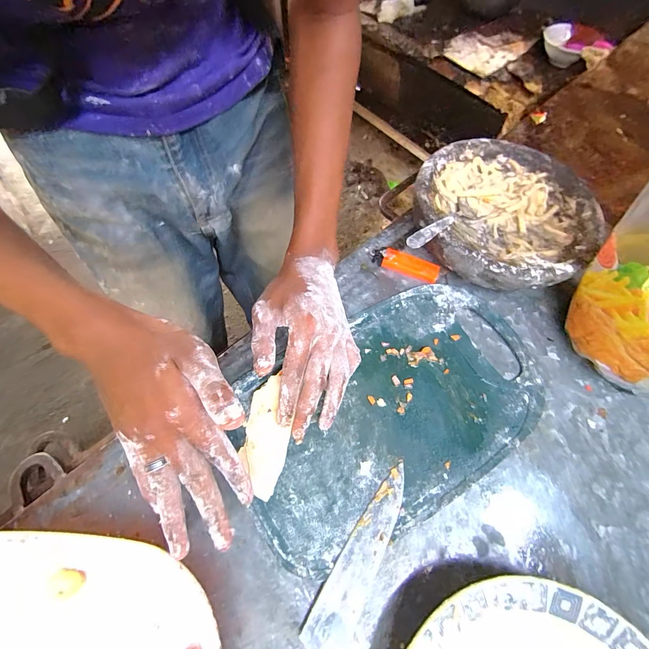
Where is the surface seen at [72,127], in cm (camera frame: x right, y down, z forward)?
(-23.7, -18.5, 31.5)

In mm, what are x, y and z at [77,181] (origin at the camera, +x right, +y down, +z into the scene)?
(-258, -150, 350)

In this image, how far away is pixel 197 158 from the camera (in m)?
0.384

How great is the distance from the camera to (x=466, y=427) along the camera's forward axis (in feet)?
1.013

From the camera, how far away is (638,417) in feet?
1.057

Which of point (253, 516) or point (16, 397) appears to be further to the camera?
point (16, 397)

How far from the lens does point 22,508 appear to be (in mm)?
277

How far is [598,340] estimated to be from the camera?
31.5 centimetres

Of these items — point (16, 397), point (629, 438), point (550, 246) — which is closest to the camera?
point (629, 438)

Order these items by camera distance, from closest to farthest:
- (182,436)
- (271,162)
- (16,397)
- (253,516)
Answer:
1. (182,436)
2. (253,516)
3. (271,162)
4. (16,397)

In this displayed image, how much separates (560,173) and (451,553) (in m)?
0.432

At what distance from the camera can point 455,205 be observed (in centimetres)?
39.3

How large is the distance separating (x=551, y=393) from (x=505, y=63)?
1.024 m

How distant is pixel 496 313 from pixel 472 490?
0.599 ft

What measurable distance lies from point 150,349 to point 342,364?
15.4cm

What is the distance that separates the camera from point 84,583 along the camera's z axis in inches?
9.61

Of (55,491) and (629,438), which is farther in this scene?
(629,438)

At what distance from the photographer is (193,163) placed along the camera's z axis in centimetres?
38.4

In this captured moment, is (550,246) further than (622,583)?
Yes

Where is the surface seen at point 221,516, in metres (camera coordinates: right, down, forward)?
(-0.073, 0.137, 0.238)

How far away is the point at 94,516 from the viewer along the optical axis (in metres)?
0.275

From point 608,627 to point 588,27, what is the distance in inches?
52.68

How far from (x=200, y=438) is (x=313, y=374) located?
0.333ft
